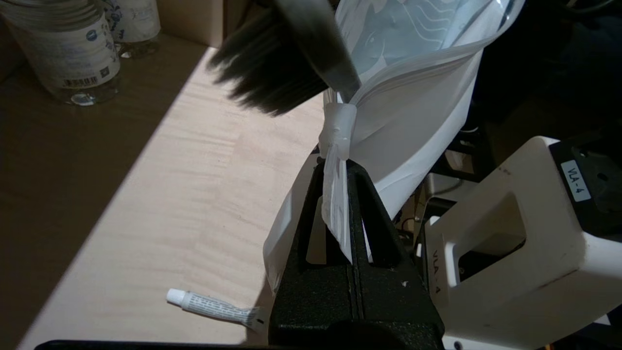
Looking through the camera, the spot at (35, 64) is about 26 centimeters away.
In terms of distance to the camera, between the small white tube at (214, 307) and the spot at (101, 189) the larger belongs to the spot at (101, 189).
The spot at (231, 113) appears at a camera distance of 34 centimeters.
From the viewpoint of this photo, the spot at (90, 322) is 21 centimeters away.
